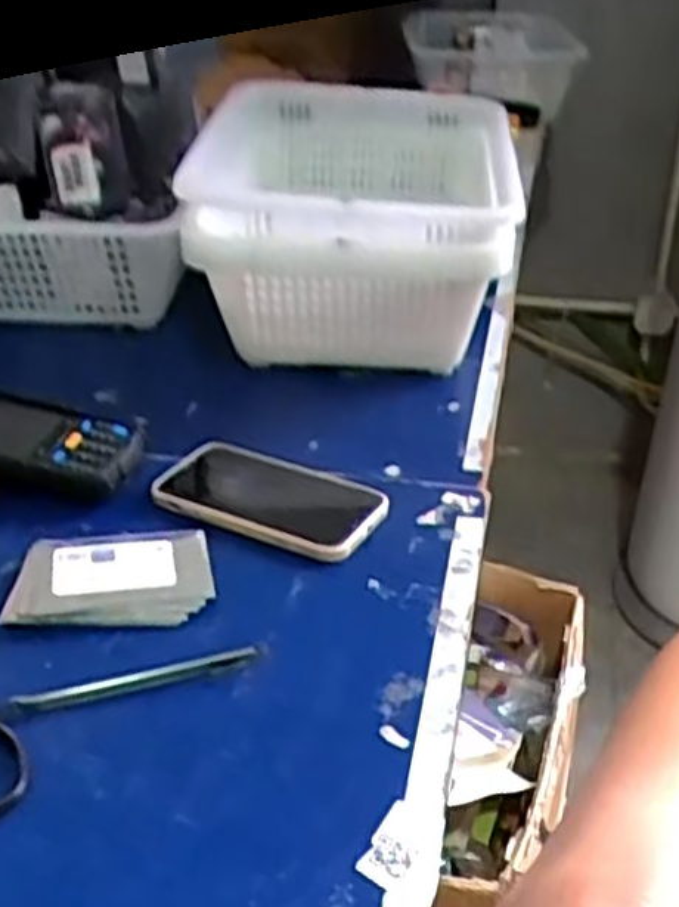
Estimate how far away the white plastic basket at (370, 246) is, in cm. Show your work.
Opposite edges: (178, 221), (525, 221)
Actual size ≈ 31.8 cm
Size in pixels = 525 - 178 = 347 px
Focal length ≈ 1010 px
Depth = focal length × actual size / size in pixels = 1010 × 31.8 / 347 = 92.6 cm
